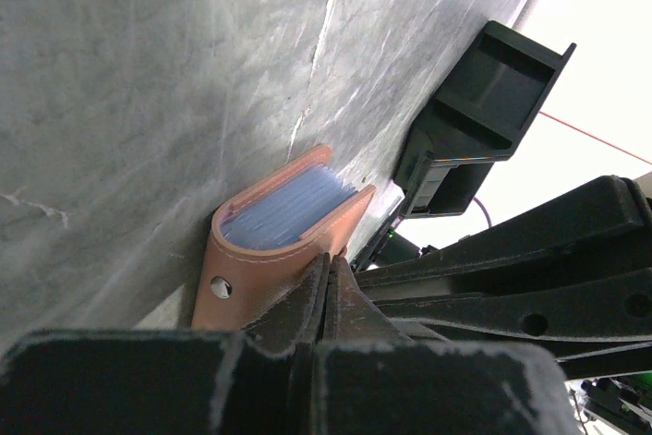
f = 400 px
(1) distance from fingertips to the brown wallet?
Solution: Distance is 4.4 centimetres.
